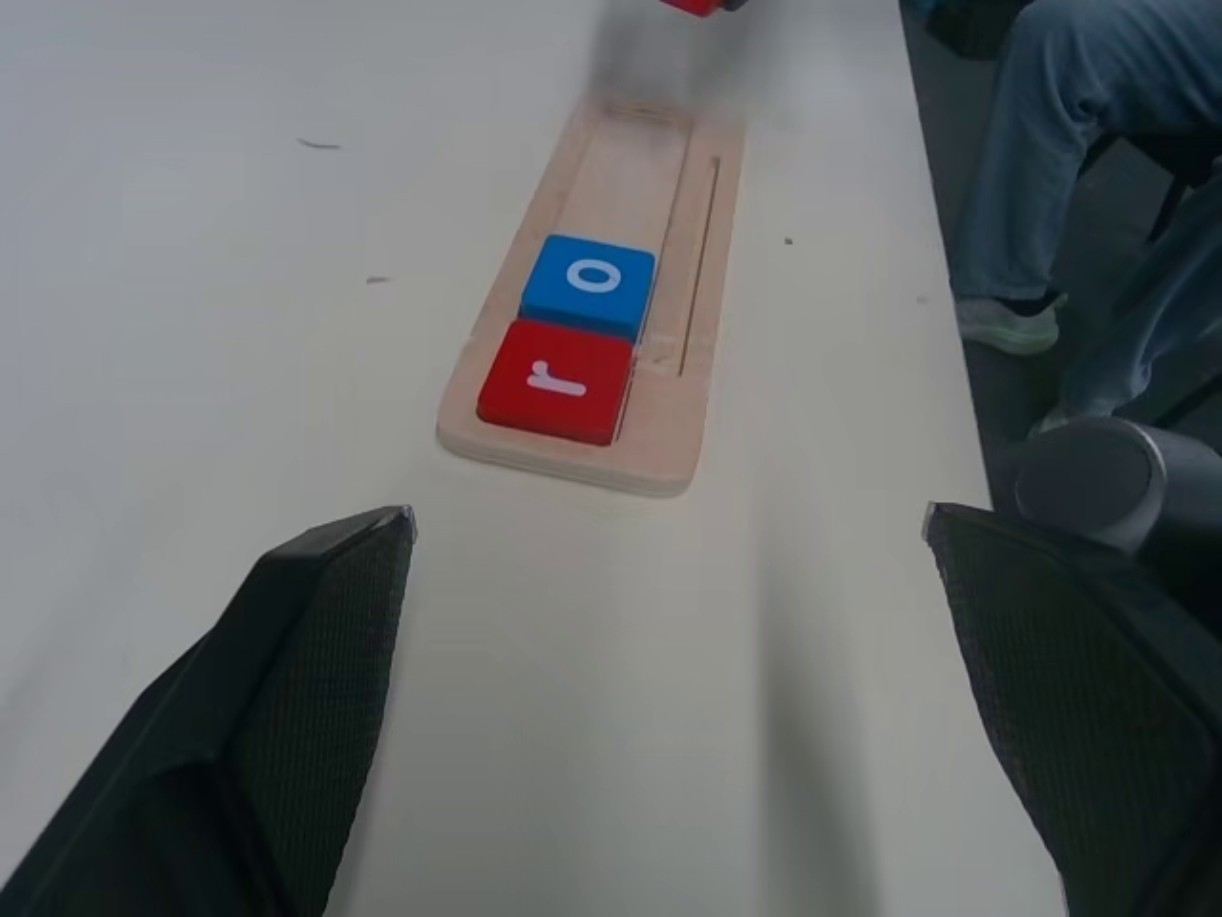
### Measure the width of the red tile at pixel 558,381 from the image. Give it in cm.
Approximately 3.4 cm

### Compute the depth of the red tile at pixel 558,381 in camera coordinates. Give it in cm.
Approximately 18.5 cm

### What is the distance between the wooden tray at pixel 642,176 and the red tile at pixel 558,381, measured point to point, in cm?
Approximately 11.0 cm

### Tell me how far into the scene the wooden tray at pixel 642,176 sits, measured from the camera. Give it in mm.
Approximately 259 mm

